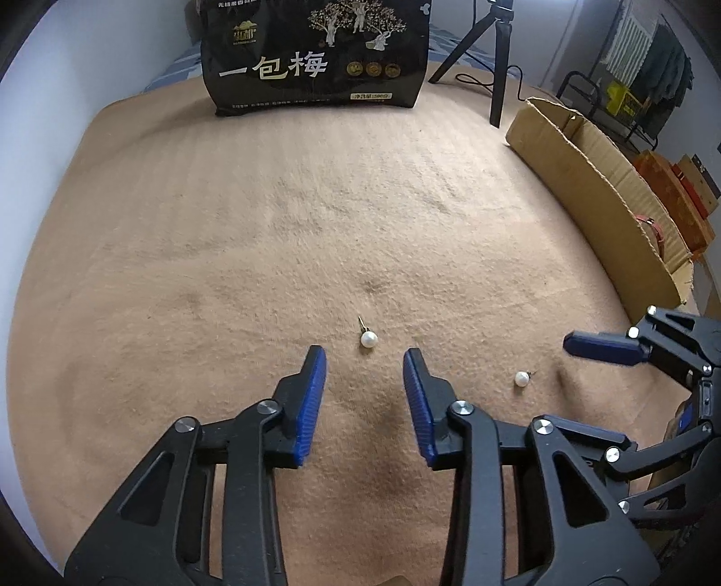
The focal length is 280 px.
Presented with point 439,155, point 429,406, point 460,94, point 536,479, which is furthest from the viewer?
point 460,94

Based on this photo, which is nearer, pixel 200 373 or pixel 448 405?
pixel 448 405

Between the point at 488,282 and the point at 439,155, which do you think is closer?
the point at 488,282

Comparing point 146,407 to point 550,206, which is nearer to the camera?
point 146,407

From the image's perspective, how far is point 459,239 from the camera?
7.04 inches

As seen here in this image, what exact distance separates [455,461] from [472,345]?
3.51 inches

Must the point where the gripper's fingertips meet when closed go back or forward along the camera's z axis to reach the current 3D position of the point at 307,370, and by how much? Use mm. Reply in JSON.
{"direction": "back", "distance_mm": 31}

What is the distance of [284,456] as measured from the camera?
0.064 metres

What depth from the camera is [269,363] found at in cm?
13.0

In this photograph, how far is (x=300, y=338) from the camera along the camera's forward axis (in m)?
0.138

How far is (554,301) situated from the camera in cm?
16.4

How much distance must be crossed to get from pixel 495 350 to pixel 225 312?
0.154 metres

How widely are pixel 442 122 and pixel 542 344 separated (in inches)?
9.61

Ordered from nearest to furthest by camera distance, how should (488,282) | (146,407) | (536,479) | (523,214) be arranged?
(536,479), (146,407), (488,282), (523,214)

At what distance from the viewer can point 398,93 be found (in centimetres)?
25.0

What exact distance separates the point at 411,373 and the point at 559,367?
118 millimetres

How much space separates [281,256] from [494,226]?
0.501ft

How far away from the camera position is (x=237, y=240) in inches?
6.34

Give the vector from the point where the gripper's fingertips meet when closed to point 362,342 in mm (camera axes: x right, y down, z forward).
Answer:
(1, -6, 8)

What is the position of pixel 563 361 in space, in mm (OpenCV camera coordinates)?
(134, 51, 144)

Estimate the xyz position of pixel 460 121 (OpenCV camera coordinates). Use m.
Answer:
(0.113, -0.188, 0.266)

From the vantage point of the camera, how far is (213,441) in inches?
2.49

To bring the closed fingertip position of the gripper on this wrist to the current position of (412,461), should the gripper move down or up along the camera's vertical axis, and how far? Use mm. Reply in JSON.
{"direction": "down", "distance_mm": 52}

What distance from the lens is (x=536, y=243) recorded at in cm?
18.7

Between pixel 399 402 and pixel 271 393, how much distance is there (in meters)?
0.063

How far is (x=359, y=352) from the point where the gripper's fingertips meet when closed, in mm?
8

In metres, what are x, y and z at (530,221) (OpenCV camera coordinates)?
(0.141, -0.053, 0.198)
